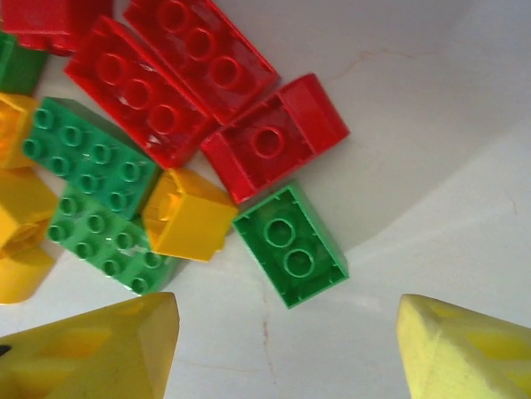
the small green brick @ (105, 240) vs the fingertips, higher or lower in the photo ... higher
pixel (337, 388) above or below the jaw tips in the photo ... below
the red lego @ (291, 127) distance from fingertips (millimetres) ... 78
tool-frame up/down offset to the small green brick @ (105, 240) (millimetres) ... down by 27
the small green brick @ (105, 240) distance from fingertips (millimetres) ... 114
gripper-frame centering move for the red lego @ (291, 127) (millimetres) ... right by 1 and up by 28
